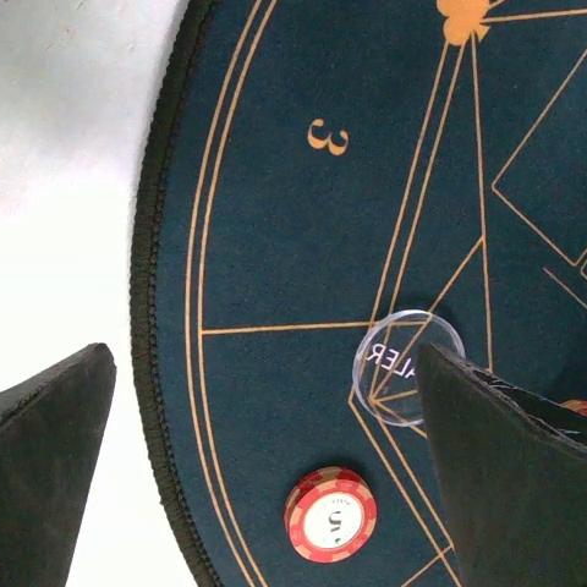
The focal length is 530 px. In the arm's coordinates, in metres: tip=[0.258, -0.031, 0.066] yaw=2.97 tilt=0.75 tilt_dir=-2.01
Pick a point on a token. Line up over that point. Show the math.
Token: at (330, 504)
Spot straight below the gripper: (225, 317)
Offset right in the image ≈ 0.044 m
Offset up in the image ≈ -0.082 m
Image right, in the arm's axes = (cos(yaw), sin(yaw)) = (cos(2.97), sin(2.97)) = (-0.985, 0.171)
Image up, in the arm's axes = (-sin(yaw), cos(yaw)) = (-0.171, -0.985)
Move = offset right × image right + offset up × image up = 0.044 × (-0.985, 0.171) + (-0.082) × (-0.171, -0.985) = (-0.029, 0.088) m
Goal = tip + move = (0.258, -0.031) + (-0.029, 0.088) = (0.229, 0.057) m
Length of the move = √((-0.029)² + 0.088²) = 0.093 m
Lined up already (within 0.02 m)? 0.093 ≥ 0.02, so no
